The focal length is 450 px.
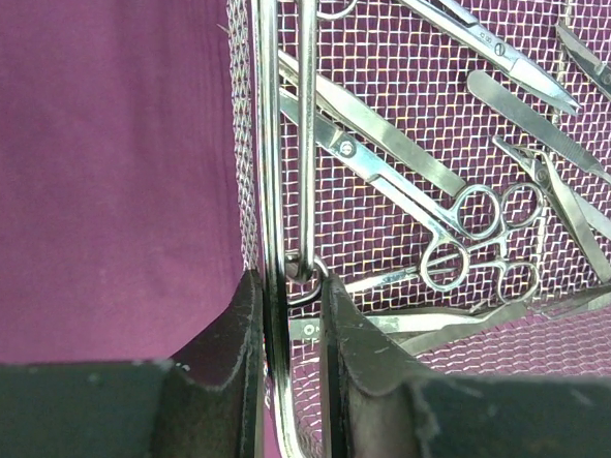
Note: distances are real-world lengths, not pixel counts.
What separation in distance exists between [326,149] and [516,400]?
16.0 cm

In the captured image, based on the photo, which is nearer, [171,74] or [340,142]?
[171,74]

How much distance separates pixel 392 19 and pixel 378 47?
0.01 m

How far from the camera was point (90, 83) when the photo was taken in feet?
0.51

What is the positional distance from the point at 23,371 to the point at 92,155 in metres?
0.15

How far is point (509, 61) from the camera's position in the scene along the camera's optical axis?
0.20 m

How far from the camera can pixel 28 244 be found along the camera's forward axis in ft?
0.54

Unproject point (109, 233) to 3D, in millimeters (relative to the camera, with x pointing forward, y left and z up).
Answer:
(172, 77, -2)

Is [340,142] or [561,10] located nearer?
[340,142]

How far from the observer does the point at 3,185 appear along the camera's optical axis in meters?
0.16

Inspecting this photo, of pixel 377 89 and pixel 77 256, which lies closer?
pixel 77 256

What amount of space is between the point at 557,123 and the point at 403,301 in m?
0.12

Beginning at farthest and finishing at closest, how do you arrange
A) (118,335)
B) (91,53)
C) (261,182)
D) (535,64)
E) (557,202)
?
(557,202)
(535,64)
(118,335)
(91,53)
(261,182)

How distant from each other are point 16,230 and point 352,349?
14.0 cm

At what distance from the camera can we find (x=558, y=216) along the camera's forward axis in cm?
24.4

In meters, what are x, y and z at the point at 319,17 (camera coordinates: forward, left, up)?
(0.171, -0.005, 0.082)

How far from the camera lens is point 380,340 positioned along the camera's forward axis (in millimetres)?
91

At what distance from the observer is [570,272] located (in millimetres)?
258

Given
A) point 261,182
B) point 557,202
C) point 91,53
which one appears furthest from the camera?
point 557,202

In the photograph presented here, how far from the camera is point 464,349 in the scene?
23.2cm

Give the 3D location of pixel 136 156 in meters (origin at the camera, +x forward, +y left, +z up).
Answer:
(0.168, 0.064, 0.028)

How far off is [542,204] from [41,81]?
0.777 feet

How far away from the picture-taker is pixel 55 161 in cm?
16.0
